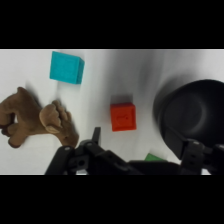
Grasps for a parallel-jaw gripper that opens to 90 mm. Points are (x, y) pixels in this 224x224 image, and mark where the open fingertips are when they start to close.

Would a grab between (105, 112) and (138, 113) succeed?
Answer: Yes

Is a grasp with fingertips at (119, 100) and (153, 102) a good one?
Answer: No

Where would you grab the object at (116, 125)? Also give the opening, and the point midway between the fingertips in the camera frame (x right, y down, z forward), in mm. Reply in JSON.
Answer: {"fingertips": [[106, 117], [138, 114]], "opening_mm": 79, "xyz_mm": [25, 6, 301]}

